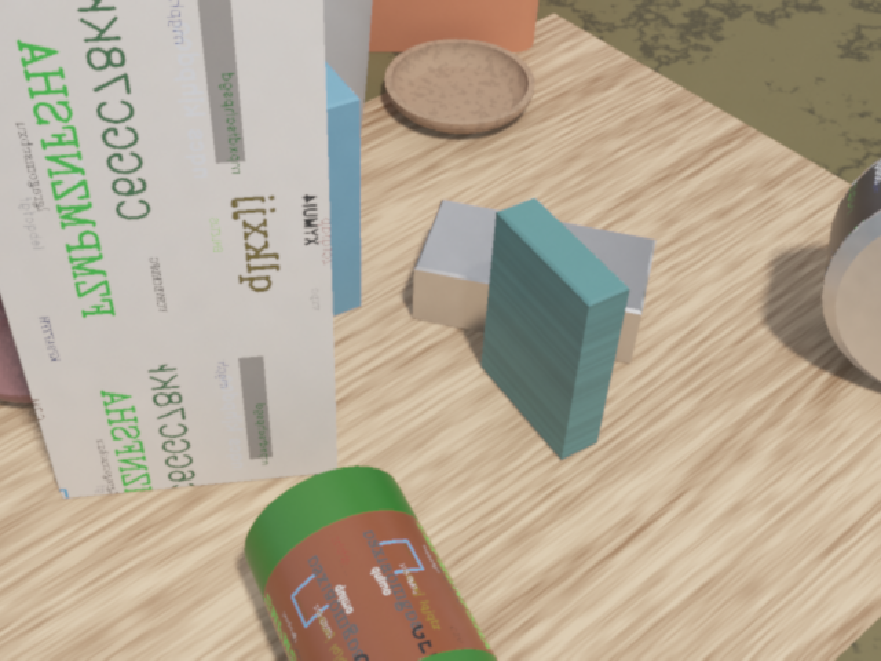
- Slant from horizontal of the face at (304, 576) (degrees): 39
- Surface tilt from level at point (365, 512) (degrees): 14
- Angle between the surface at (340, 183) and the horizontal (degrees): 90
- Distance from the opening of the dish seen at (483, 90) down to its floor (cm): 0.8
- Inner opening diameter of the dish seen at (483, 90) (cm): 5.4
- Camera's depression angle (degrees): 46
